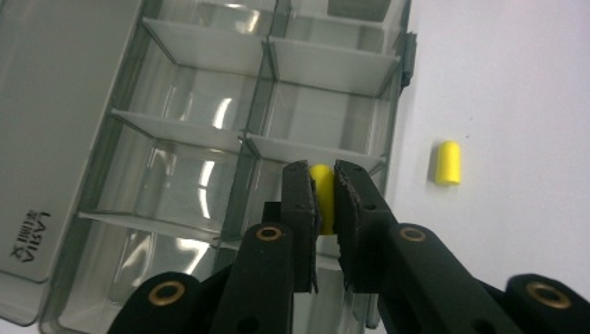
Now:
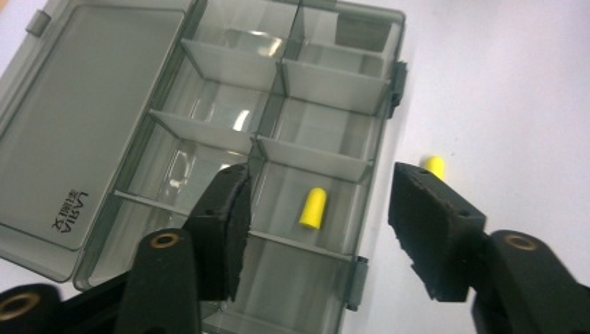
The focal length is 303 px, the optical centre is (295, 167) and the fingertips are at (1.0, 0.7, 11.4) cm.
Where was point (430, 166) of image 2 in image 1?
[444, 152]
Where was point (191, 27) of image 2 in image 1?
[153, 3]
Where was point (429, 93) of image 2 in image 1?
[438, 67]
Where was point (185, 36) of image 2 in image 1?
[148, 15]
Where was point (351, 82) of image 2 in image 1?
[352, 61]
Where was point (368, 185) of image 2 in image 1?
[382, 180]
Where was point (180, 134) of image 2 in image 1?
[154, 134]
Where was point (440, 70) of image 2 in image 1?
[449, 39]
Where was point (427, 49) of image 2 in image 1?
[434, 15]
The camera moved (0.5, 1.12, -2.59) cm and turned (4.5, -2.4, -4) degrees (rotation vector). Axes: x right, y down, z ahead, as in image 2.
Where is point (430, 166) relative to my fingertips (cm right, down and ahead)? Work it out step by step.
Same point in image 1: (444, 152)
Lens distortion: small
Without the rotation = (444, 152) rotated by (-4.5, 2.4, 4) degrees = (460, 187)
Shift in x = 460 - 430 = 30 px
Pixels from centre = 460 - 295 = 165 px
Depth = (focal length * move right - pixels from centre * move ahead) / shift = (303 * 0.5 - 165 * (-2.59)) / 30 = (151.5 - (-427.35)) / 30 = 578.85 / 30 = 19.3 cm
Right of the camera = (x - centre x) * depth / focal length = (430 - 295) * 19.3 / 303 = 8.6 cm
Down from the camera = (y - centre y) * depth / focal length = (166 - 167) * 19.3 / 303 = -0.1 cm
Offset = (right, down, depth) - fingertips = (8.6, -0.1, 19.3) - (1.0, 0.7, 11.4) = (7.6, -0.8, 7.9) cm
If I closed now, would that point be between the fingertips? no
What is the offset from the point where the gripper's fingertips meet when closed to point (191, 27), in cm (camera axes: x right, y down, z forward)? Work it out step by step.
Same point in image 1: (153, 3)
Lens distortion: small
Without the rotation = (153, 3) rotated by (-4.5, 2.4, 4) degrees = (184, 27)
Shift in x = 184 - 191 = -7 px, too small to triangulate
Estimated depth: about 19.1 cm
Right of the camera = (x - centre x) * depth / focal length = (191 - 295) * 19.1 / 303 = -6.6 cm
Down from the camera = (y - centre y) * depth / focal length = (27 - 167) * 19.1 / 303 = -8.8 cm
Offset = (right, down, depth) - fingertips = (-6.6, -8.8, 19.1) - (1.0, 0.7, 11.4) = (-7.6, -9.5, 7.7) cm
If I closed now, would that point be between the fingertips? no
